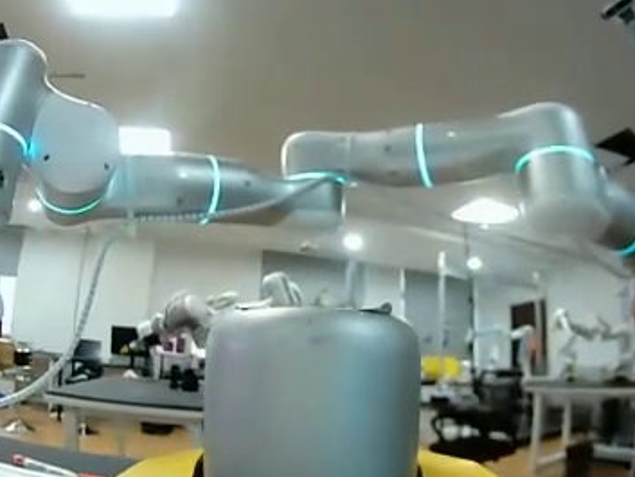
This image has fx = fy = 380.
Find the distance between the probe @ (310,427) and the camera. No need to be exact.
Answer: 7 cm.
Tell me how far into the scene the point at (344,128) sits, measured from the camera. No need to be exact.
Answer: 291 cm.
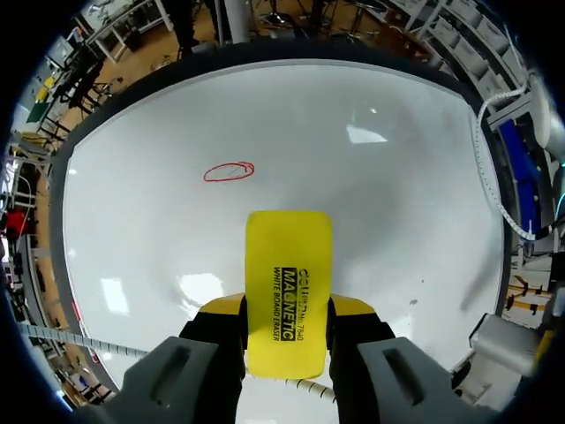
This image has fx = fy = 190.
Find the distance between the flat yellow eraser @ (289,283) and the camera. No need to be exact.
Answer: 9 cm.
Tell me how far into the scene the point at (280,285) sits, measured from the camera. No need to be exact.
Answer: 9 cm.
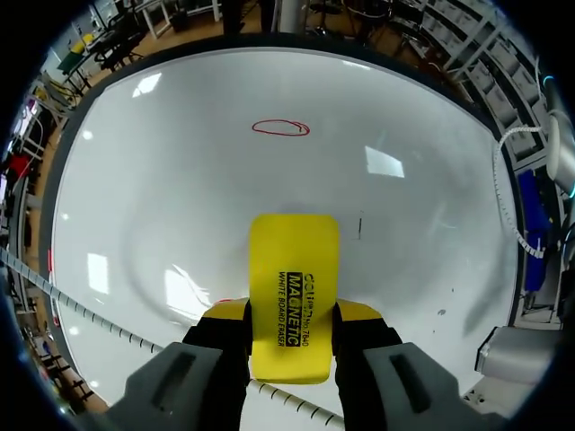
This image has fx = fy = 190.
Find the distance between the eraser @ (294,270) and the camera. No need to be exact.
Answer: 9 cm.
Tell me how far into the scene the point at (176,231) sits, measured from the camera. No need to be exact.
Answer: 13 cm.
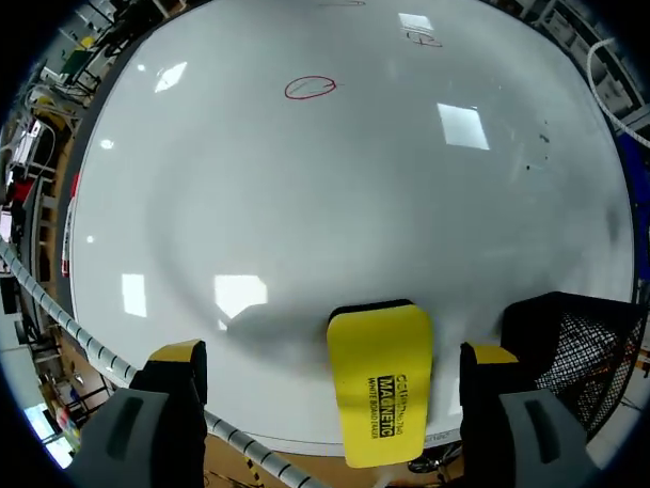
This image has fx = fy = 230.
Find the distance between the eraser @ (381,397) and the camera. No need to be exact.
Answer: 9 cm.
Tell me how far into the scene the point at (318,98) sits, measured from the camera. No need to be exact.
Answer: 13 cm.
